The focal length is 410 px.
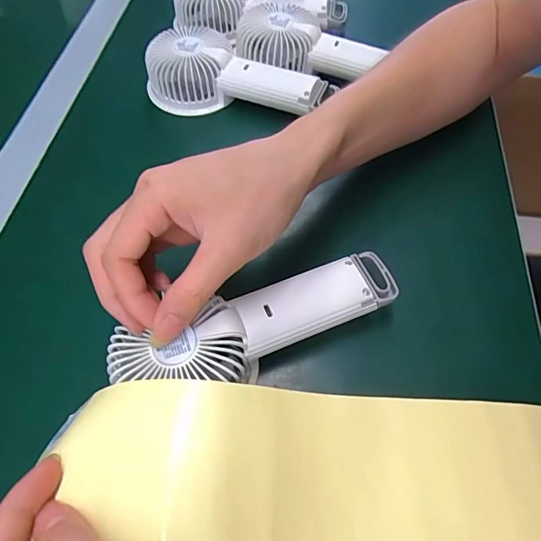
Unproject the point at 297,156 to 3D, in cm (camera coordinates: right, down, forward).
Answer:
(1.5, -6.1, 22.2)

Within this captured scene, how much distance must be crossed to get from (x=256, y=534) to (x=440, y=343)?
162 mm

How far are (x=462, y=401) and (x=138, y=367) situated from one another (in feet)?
0.608

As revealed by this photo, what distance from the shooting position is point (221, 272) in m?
0.209

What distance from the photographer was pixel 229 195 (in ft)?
0.679

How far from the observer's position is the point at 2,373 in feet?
0.878

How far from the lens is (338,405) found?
23.2 cm

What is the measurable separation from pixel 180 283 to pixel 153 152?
0.713 ft

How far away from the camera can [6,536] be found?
0.161 metres

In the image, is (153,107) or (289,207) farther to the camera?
(153,107)

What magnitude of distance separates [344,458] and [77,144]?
0.333 m

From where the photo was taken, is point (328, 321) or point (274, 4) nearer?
point (328, 321)

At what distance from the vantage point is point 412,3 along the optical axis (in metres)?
1.430

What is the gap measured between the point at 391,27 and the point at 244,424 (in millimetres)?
1633

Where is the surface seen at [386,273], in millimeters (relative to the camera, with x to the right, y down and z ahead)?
(76, 2, 271)

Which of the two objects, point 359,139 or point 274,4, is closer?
point 359,139

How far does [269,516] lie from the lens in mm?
191

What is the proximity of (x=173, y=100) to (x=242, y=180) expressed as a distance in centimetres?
21.4

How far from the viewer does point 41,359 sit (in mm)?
272

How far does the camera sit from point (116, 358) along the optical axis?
8.97 inches

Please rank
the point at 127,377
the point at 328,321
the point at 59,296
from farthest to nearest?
1. the point at 59,296
2. the point at 328,321
3. the point at 127,377

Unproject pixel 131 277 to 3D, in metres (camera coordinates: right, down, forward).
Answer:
(-0.072, 0.003, 0.212)

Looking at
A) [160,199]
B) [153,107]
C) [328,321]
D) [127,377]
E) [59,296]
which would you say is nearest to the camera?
[160,199]
